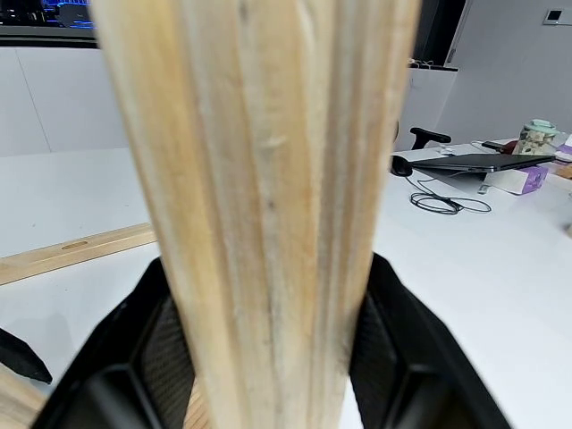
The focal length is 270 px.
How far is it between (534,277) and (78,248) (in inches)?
27.88

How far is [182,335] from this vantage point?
70 mm

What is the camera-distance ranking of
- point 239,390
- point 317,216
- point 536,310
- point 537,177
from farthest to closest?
point 537,177
point 536,310
point 239,390
point 317,216

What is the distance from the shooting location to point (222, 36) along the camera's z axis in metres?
0.042

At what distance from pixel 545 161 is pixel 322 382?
38.62 inches

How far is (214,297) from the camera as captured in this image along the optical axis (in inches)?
2.47

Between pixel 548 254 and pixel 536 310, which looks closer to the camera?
pixel 536 310

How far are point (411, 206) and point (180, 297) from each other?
24.89 inches

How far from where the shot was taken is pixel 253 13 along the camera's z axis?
0.041 metres

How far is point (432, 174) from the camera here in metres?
0.772

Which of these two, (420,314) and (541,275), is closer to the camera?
(420,314)

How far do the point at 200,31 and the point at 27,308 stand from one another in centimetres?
41.3

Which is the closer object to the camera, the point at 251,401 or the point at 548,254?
the point at 251,401

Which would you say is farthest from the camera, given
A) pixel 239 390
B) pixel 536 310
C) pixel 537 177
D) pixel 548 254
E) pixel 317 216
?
pixel 537 177

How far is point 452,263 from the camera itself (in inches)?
17.73

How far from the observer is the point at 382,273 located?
0.071 m

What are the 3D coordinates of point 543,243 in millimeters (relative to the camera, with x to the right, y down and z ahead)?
(515, 26, 523)

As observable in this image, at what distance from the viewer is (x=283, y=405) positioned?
0.080m

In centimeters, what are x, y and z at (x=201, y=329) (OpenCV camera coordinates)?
(-1.9, 2.5, 6.8)

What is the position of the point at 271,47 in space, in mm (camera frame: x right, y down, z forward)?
(-1, -29, 43)

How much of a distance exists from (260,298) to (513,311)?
1.510ft

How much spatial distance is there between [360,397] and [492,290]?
451mm

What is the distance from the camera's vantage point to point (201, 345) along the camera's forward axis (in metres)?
0.071
